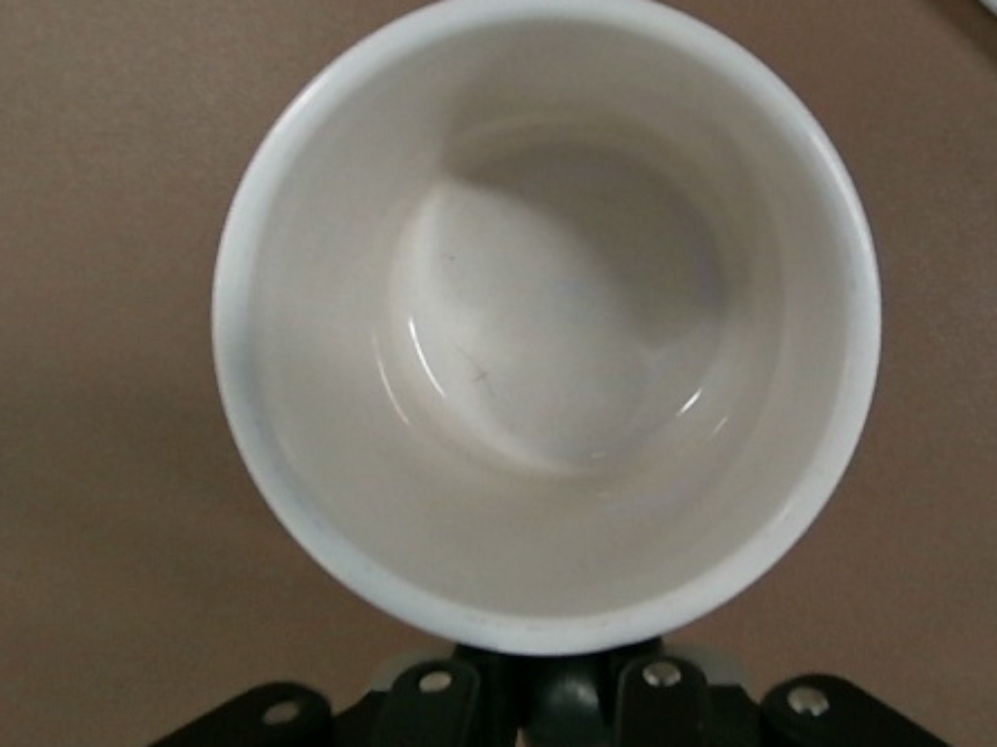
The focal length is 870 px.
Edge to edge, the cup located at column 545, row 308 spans 100 millimeters.
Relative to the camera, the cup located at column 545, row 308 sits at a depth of 200 millimeters.
